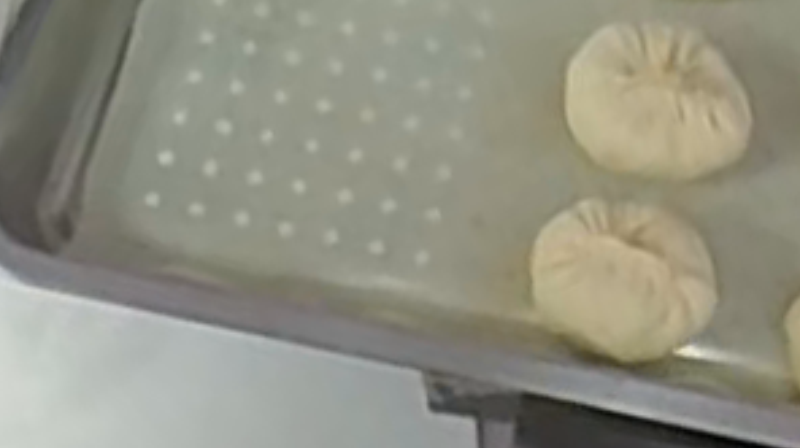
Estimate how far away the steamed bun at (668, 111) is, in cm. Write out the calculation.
Endpoints: (563, 100), (750, 102)
Physical size ≈ 7.2 cm
Size in pixels = √((750 - 563)² + (102 - 100)²) = 187 px
Focal length ≈ 1740 px
Depth = focal length · physical size / size in pixels = 1740 · 7.2 / 187 = 67.0 cm
